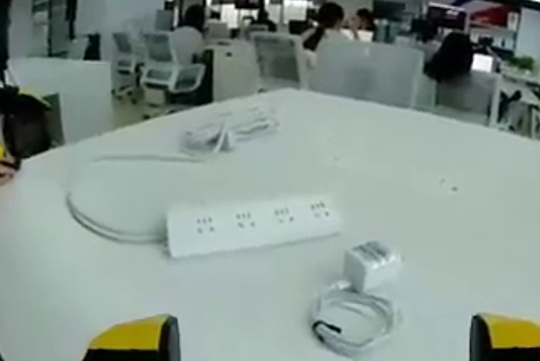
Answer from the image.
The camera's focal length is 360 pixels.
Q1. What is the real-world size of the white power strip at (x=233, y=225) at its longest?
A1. 195 millimeters.

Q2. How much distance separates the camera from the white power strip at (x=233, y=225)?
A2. 370 millimeters.

